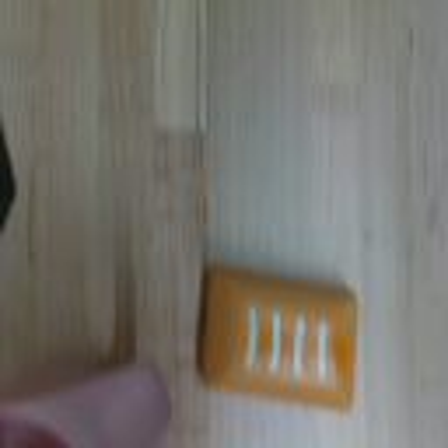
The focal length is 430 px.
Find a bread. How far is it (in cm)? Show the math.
Location: (281, 337)
Endpoints: (205, 324), (356, 351)
Size in the image = sqrt((356 - 205)^2 + (351 - 324)^2) = 153 px
Actual size: about 9.0 cm
Depth = focal length * actual size / size in the image = 430 * 9.0 / 153 = 25.3 cm
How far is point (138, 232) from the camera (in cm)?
26.9
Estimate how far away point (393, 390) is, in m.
0.27
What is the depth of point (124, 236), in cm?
26.8
